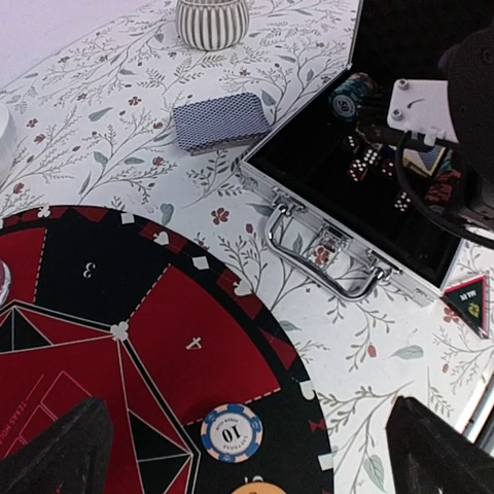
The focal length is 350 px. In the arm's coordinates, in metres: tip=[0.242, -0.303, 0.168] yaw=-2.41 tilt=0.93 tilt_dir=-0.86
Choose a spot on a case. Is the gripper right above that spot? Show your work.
Case: at (295, 169)
Where the gripper would land: (244, 417)
Offset right in the picture ≈ 0.047 m
Offset up in the picture ≈ 0.214 m
Picture right, in the arm's axes = (cos(yaw), sin(yaw)) = (cos(-2.41), sin(-2.41)) = (-0.744, -0.668)
Picture up, in the arm's axes = (-sin(yaw), cos(yaw)) = (0.668, -0.744)
Move = offset right × picture right + offset up × picture up = 0.047 × (-0.744, -0.668) + 0.214 × (0.668, -0.744) = (0.108, -0.191) m
New position = tip + move = (0.242, -0.303) + (0.108, -0.191) = (0.350, -0.494) m
Distance to move = √(0.108² + (-0.191)²) = 0.219 m
Lined up (within 0.02 m)? 0.219 ≥ 0.02, so no
